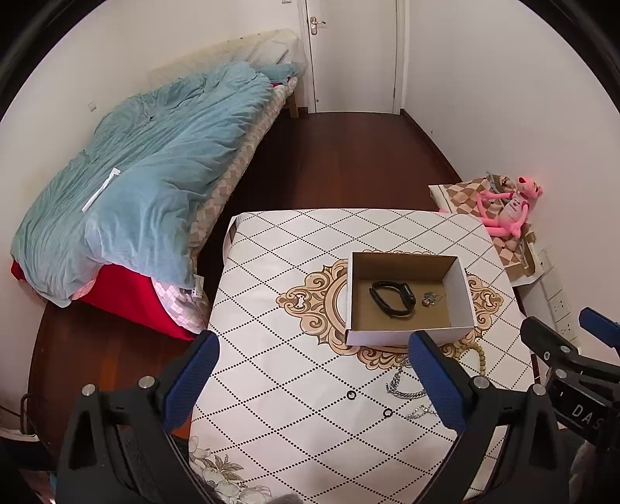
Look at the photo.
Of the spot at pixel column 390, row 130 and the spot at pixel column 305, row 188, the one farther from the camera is the spot at pixel column 390, row 130.
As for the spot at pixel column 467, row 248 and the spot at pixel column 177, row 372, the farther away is the spot at pixel column 467, row 248.
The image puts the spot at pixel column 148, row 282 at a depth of 438 millimeters.
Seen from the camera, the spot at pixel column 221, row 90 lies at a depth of 954 millimeters.
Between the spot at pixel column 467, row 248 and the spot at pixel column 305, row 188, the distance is 1026 millimeters.
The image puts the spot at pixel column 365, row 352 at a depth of 326 millimeters.
